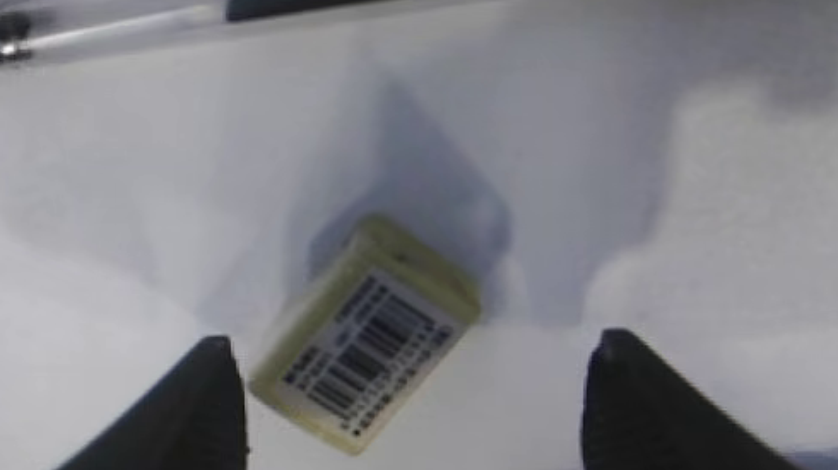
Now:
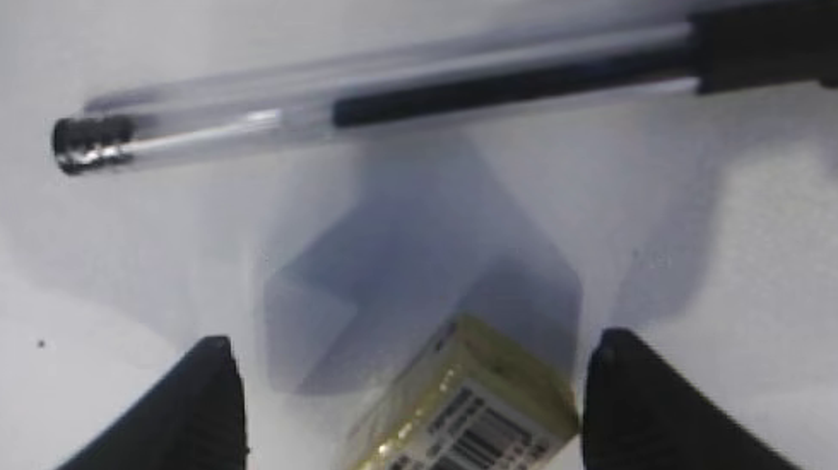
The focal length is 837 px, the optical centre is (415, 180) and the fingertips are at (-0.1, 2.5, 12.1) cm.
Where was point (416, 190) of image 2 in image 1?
[313, 86]
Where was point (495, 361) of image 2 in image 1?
[397, 250]
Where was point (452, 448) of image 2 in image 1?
[359, 336]
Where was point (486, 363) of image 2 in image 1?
[389, 252]
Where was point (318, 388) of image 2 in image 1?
[234, 286]
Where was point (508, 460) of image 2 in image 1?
[413, 347]
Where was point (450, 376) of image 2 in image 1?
[356, 266]
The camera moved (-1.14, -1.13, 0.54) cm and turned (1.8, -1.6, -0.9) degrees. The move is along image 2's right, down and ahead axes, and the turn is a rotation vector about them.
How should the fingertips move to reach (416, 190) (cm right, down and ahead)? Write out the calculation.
Same point in image 1: (313, 86)
Lens distortion: small
Without the rotation = (313, 86) rotated by (-1.8, 1.6, 0.9) degrees = (338, 111)
Disparity in y = 111 − 190 = -79 px
Pixels from centre = 111 − 180 = -69 px
Depth = (focal length × move down − pixels from centre × move ahead) / disparity = (837 × (-1.13) − (-69) × 0.54) / (-79) = (-945.81 − (-37.26)) / (-79) = -908.55 / (-79) = 11.5 cm
Right of the camera = (x − centre x) × depth / focal length = (416 − 415) × 11.5 / 837 = 0.0 cm
Down from the camera = (y − centre y) × depth / focal length = (190 − 180) × 11.5 / 837 = 0.1 cm
From the fingertips = (right, down, depth) − fingertips = (0.0, 0.1, 11.5) − (-0.1, 2.5, 12.1) = (0.1, -2.4, -0.6) cm
Between the fingers? no
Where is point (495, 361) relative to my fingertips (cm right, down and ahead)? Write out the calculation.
Same point in image 1: (397, 250)
Lens distortion: small
Without the rotation = (397, 250) rotated by (-1.8, 1.6, 0.9) degrees = (419, 276)
Disparity in y = 276 − 361 = -85 px
Pixels from centre = 276 − 180 = 96 px
Depth = (focal length × move down − pixels from centre × move ahead) / disparity = (837 × (-1.13) − 96 × 0.54) / (-85) = (-945.81 − 51.84) / (-85) = -997.65 / (-85) = 11.7 cm
Right of the camera = (x − centre x) × depth / focal length = (495 − 415) × 11.7 / 837 = 1.1 cm
Down from the camera = (y − centre y) × depth / focal length = (361 − 180) × 11.7 / 837 = 2.5 cm
From the fingertips = (right, down, depth) − fingertips = (1.1, 2.5, 11.7) − (-0.1, 2.5, 12.1) = (1.2, 0.0, -0.4) cm
Between the fingers? yes
